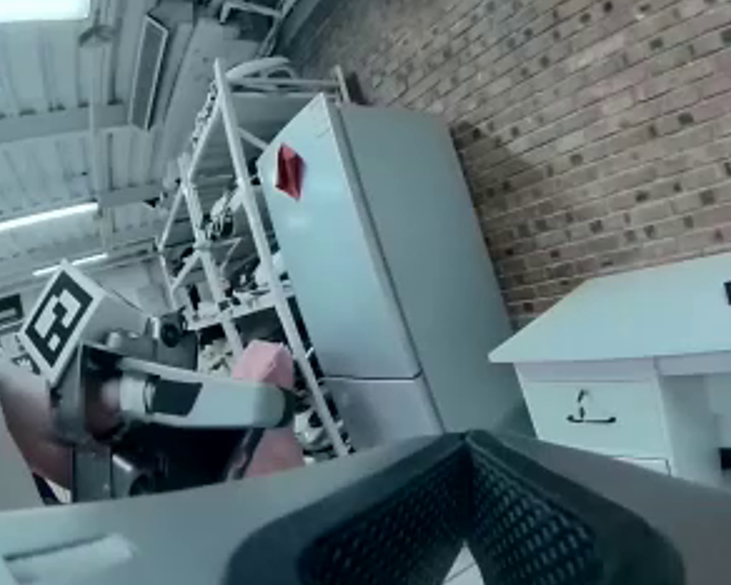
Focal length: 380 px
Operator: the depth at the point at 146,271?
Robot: Estimated at 467.7 cm.
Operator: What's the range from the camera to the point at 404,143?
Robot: 117.6 cm or so.
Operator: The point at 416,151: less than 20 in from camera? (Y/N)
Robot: N
